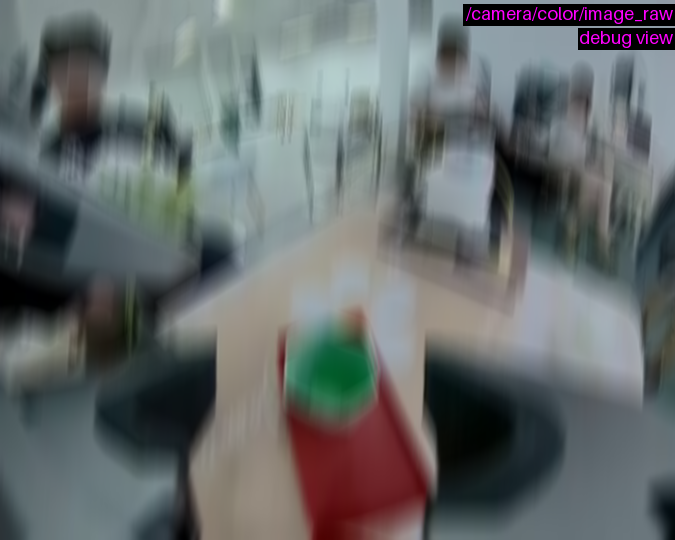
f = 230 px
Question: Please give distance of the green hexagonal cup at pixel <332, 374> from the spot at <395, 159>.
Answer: approximately 2.42 m

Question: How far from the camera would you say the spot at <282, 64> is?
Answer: approximately 3.76 m

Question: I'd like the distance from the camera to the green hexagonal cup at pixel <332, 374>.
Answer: approximately 0.21 m

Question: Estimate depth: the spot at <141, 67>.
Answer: approximately 2.26 m

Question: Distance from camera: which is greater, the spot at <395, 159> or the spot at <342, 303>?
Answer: the spot at <395, 159>

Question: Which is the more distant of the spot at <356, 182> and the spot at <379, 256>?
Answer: the spot at <356, 182>

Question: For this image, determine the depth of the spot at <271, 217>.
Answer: approximately 2.17 m

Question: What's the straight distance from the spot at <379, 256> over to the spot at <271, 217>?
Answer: approximately 2.00 m

